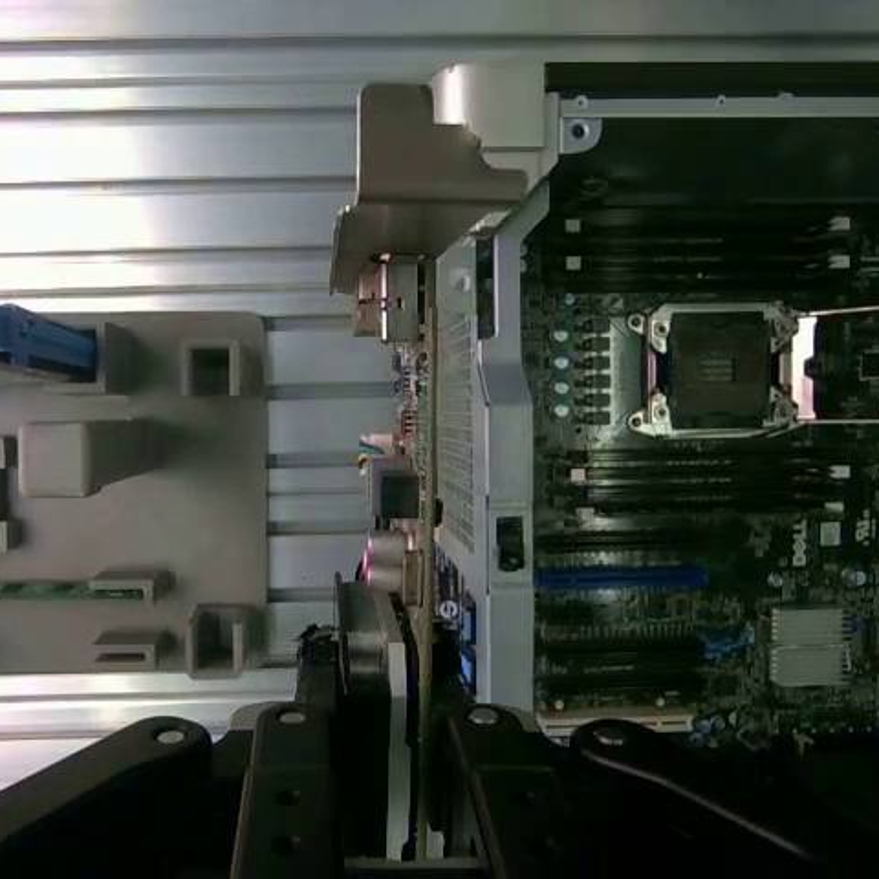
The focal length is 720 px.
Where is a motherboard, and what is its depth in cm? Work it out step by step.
Position in the image: (724, 356)
Endpoints: (726, 209), (726, 742)
Apparent span = 742 - 209 = 533 px
True span ~ 30.4 cm
Distance = focal length * true span / apparent span = 720 * 30.4 / 533 = 41.1 cm
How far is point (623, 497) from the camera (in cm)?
40.5
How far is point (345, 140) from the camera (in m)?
0.412
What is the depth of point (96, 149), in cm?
41.2
